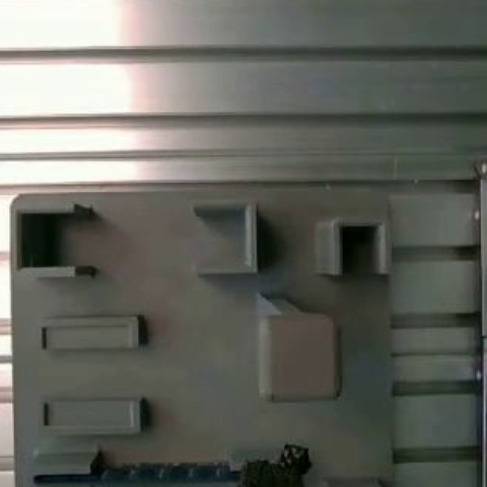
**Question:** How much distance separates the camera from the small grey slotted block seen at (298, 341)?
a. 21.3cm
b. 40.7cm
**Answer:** a

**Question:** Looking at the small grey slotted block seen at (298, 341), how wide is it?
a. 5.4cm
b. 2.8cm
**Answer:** b

